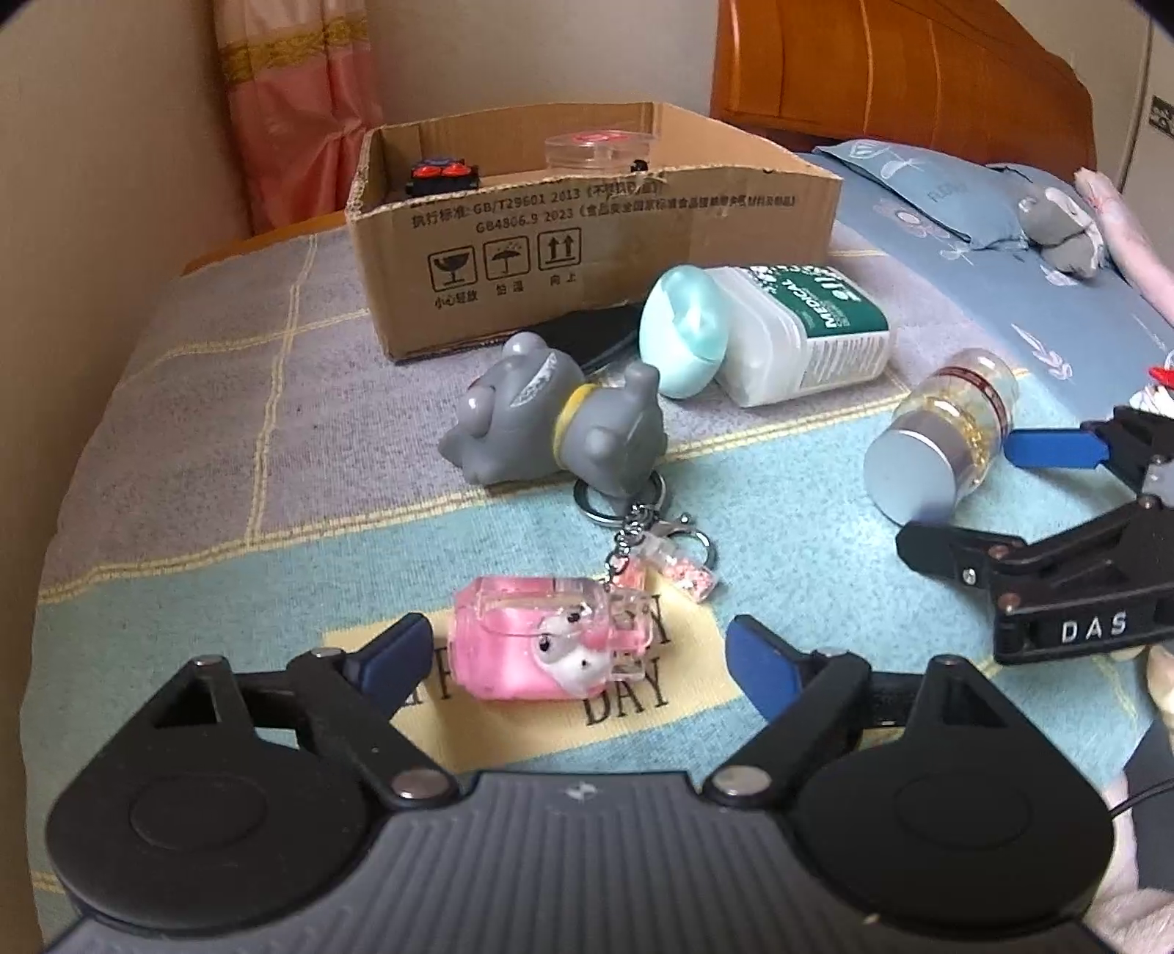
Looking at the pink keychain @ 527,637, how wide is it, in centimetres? approximately 3.1 cm
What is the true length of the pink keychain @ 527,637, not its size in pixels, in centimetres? approximately 5.1 cm
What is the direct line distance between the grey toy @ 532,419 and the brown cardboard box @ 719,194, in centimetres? approximately 15.7 cm
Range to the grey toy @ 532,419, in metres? approximately 0.170 m
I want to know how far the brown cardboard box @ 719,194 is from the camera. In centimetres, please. approximately 22.9 cm
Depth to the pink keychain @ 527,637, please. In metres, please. approximately 0.130 m
